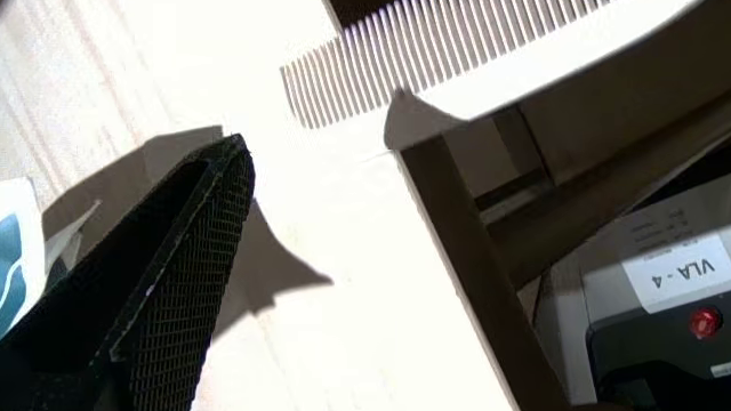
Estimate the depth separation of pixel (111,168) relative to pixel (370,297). 59 mm.
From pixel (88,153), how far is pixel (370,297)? 115 mm.
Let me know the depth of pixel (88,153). 243 mm.
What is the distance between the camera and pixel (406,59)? 149 mm.
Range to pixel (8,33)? 253 mm.
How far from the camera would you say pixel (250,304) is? 209 mm.
